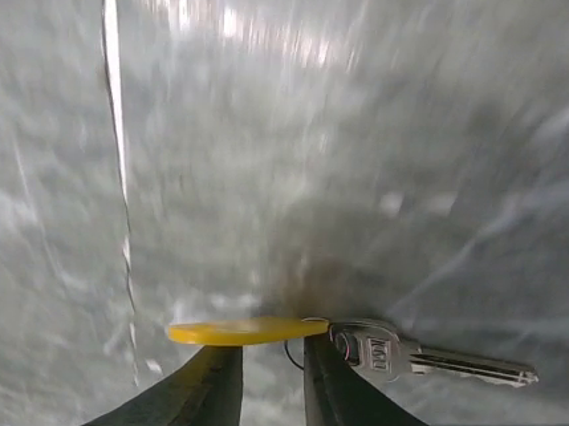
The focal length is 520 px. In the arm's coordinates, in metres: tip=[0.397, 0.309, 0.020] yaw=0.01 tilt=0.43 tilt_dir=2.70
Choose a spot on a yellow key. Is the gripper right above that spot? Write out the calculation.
Yellow key: at (257, 331)
Where the gripper would land: (278, 324)
Offset right in the image: about 0.001 m
Offset up in the image: about 0.013 m
Image right, in the arm's axes = (cos(yaw), sin(yaw)) = (cos(0.01), sin(0.01)) = (1.000, 0.010)
Image up, in the arm's axes = (-sin(yaw), cos(yaw)) = (-0.010, 1.000)
Move = offset right * image right + offset up * image up = 0.001 * (1.000, 0.010) + 0.013 * (-0.010, 1.000) = (0.001, 0.013) m
Goal = tip + move = (0.397, 0.309) + (0.001, 0.013) = (0.398, 0.322) m
Distance to move = sqrt(0.001^2 + 0.013^2) = 0.013 m
Lined up (within 0.02 m)? 0.013 < 0.02, so yes
